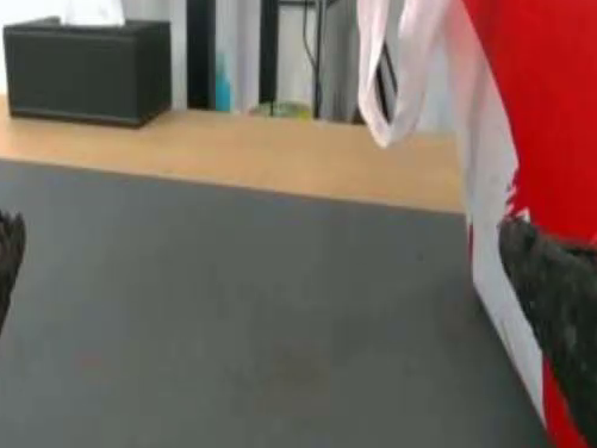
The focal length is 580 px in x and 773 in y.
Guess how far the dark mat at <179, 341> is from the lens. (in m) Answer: Approximately 0.356 metres.
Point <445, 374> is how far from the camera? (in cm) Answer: Roughly 34.7 centimetres from the viewpoint.
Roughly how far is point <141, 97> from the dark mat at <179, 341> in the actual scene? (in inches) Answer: It comes to 17.8 inches.
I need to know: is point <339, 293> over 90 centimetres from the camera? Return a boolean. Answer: False
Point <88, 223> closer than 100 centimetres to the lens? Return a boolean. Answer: True
